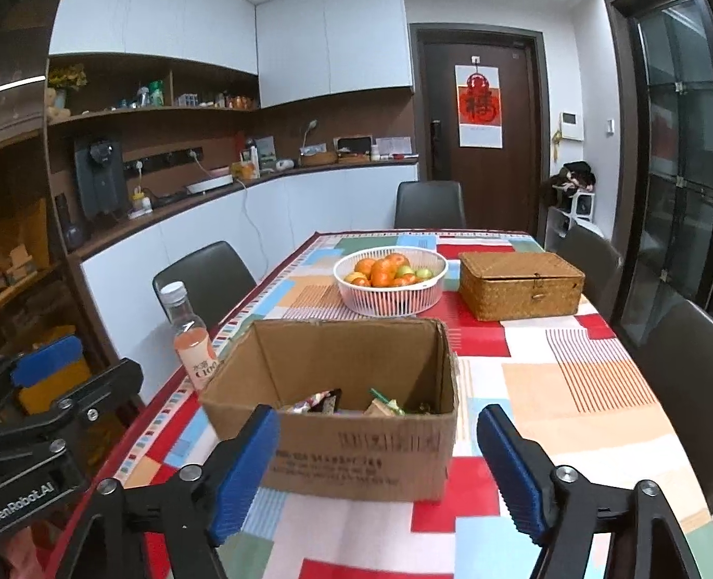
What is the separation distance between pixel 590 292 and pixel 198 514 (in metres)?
0.882

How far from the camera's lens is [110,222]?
1.139m

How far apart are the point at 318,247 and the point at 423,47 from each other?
1958 mm

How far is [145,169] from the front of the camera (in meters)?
1.352

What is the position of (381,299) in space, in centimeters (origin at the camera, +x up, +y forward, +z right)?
(-1.9, 62.6, 4.9)

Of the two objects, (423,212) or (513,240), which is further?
(423,212)

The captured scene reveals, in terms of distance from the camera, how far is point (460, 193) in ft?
5.604

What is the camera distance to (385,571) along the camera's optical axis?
21.7cm

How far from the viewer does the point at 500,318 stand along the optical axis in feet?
1.944

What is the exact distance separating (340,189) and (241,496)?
2108mm

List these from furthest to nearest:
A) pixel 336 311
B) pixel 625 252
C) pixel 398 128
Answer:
1. pixel 398 128
2. pixel 625 252
3. pixel 336 311

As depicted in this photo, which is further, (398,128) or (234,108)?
(398,128)

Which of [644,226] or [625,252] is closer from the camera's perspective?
[644,226]

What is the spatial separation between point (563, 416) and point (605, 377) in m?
0.138

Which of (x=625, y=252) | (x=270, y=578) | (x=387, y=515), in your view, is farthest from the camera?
(x=625, y=252)

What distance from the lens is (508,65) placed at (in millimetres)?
1806

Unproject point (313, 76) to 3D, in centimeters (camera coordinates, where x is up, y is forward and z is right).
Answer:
(138.7, 174.2, -30.2)

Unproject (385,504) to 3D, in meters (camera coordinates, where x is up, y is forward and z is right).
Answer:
(-0.232, 0.291, 0.029)

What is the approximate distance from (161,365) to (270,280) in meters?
0.604

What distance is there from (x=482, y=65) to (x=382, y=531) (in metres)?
2.693

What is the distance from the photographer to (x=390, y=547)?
0.796ft

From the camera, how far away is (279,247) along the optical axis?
80.22 inches

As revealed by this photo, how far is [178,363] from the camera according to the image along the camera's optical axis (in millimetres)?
1135
